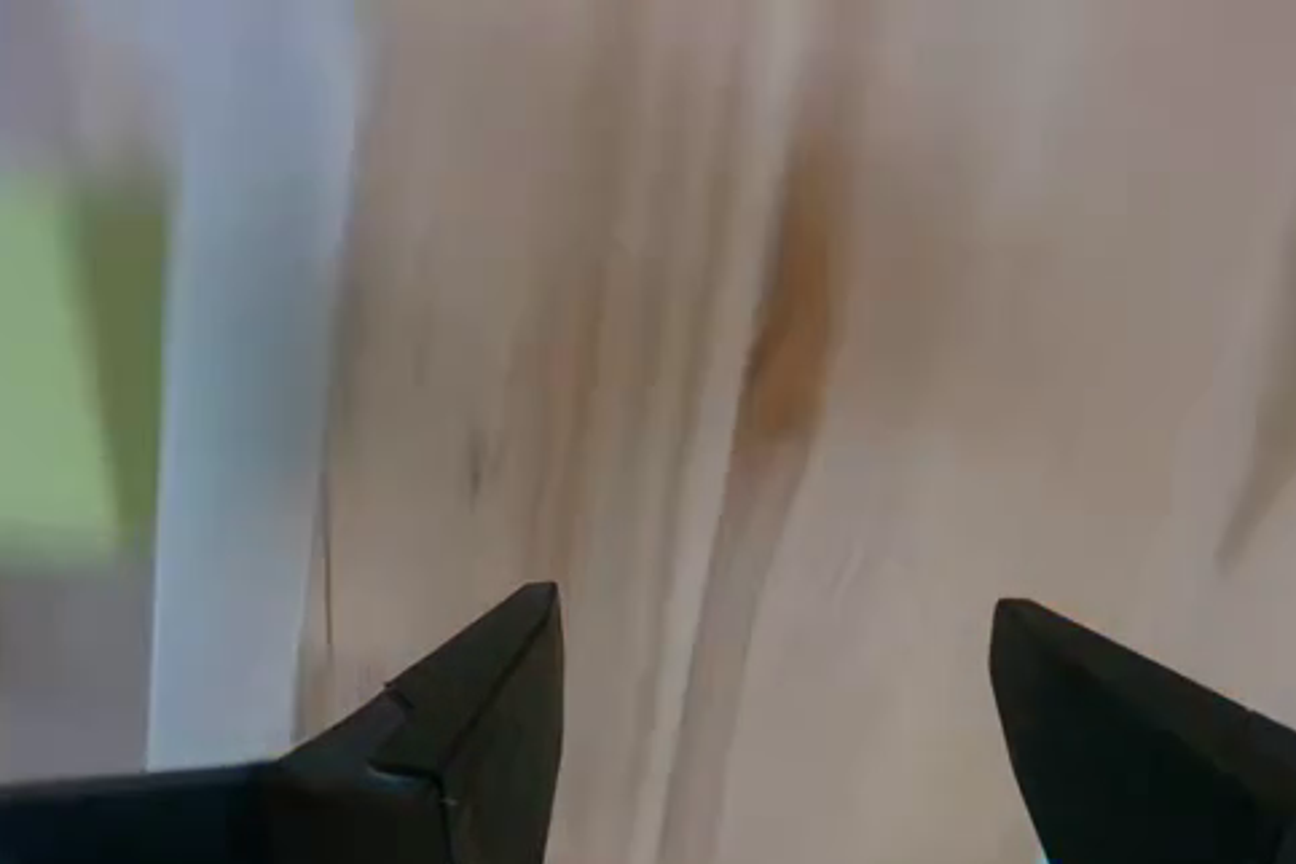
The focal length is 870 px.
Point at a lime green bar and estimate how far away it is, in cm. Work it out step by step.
Position in the image: (22, 266)
Edges: (22, 178), (22, 556)
Apparent span = 556 - 178 = 378 px
Physical span ≈ 6.4 cm
Distance = focal length × physical span / apparent span = 870 × 6.4 / 378 = 14.7 cm
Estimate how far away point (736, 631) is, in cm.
19.2
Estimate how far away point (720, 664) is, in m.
0.194
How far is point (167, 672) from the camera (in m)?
0.199
